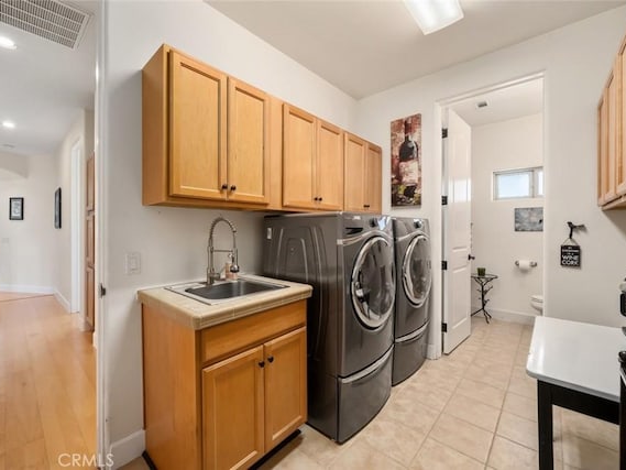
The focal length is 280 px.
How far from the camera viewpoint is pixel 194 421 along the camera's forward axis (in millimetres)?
1171

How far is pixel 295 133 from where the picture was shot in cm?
211

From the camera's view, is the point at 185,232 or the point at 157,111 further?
the point at 185,232

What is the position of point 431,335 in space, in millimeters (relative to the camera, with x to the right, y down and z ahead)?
(1193, 1014, 2878)

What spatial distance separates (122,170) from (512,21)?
9.68 feet

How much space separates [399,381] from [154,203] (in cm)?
233

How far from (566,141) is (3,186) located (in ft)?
28.4

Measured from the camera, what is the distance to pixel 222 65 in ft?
6.68

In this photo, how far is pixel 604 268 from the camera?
6.83ft

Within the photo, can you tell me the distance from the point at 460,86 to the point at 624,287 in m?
2.25

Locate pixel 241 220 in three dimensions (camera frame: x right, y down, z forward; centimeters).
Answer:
(-58, -12, 220)

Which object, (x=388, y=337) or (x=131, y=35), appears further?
(x=388, y=337)

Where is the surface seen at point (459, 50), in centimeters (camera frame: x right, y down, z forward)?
(128, -163, 252)

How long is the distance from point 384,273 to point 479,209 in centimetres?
312

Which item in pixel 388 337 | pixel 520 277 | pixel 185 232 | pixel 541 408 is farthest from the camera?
pixel 520 277

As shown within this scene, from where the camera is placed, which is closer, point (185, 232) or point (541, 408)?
point (541, 408)

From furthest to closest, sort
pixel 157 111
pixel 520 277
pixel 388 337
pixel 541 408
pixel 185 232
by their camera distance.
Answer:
pixel 520 277, pixel 388 337, pixel 185 232, pixel 157 111, pixel 541 408

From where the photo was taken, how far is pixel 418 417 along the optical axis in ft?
6.41

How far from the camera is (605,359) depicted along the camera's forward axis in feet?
3.94

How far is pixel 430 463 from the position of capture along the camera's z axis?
1.56 m

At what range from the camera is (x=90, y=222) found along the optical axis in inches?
128

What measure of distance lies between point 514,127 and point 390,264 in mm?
3429

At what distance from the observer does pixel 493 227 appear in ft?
13.9
